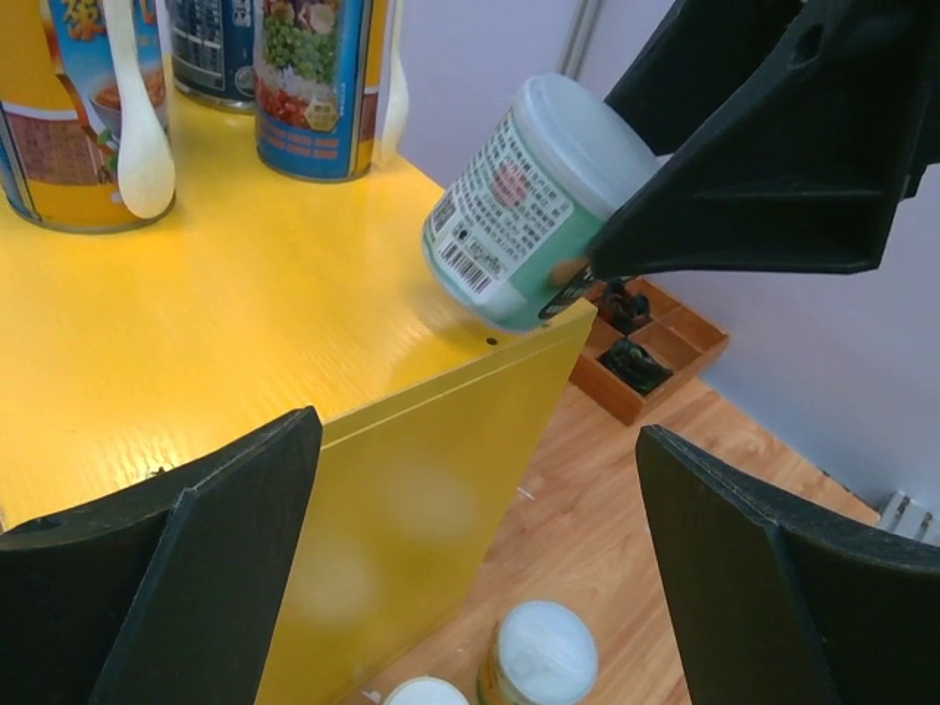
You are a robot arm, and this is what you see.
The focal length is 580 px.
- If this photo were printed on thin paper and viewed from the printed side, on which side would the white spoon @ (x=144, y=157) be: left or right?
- left
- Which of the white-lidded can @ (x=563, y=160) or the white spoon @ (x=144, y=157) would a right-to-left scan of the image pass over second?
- the white spoon
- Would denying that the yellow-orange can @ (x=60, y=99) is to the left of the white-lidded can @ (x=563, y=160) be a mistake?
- yes
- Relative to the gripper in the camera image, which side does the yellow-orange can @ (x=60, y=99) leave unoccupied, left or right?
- right
